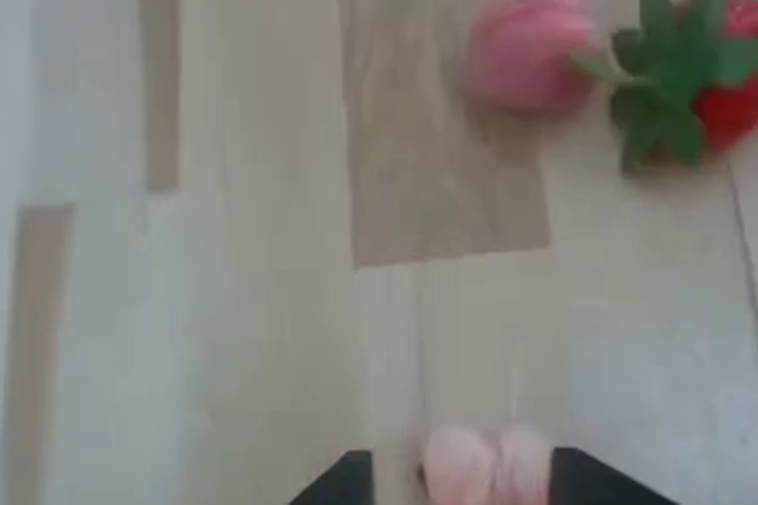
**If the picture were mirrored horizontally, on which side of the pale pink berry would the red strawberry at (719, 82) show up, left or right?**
left

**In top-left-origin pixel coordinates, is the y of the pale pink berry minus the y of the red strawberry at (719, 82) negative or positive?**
positive

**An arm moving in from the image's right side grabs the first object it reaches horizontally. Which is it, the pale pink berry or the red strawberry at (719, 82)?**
the red strawberry

